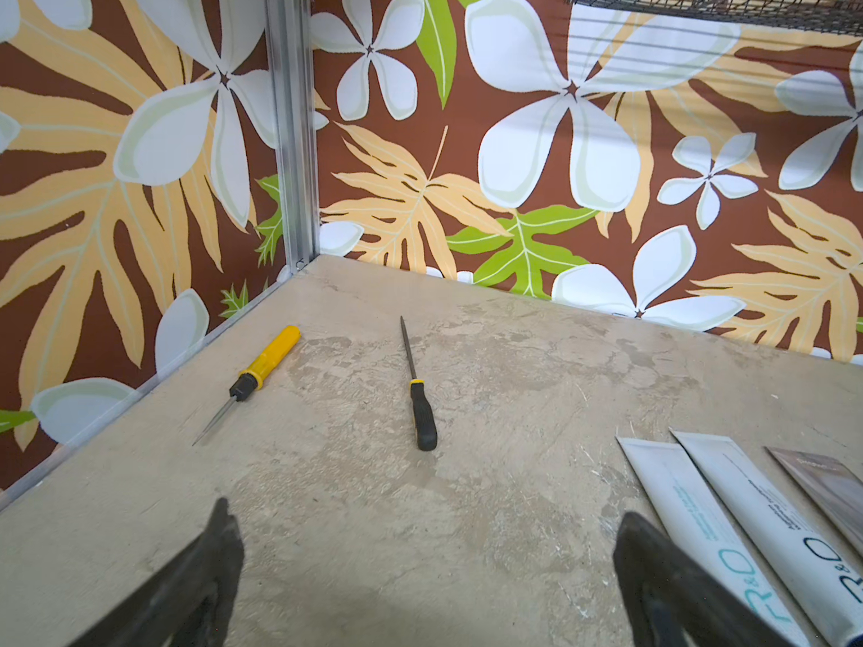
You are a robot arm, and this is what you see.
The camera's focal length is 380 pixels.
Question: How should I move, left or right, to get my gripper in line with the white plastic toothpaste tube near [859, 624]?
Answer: Right.

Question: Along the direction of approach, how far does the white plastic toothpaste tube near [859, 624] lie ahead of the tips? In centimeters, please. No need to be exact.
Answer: 4 cm.

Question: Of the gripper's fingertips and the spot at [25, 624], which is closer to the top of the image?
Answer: The gripper's fingertips.

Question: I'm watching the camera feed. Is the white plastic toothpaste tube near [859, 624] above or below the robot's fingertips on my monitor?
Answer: Below.

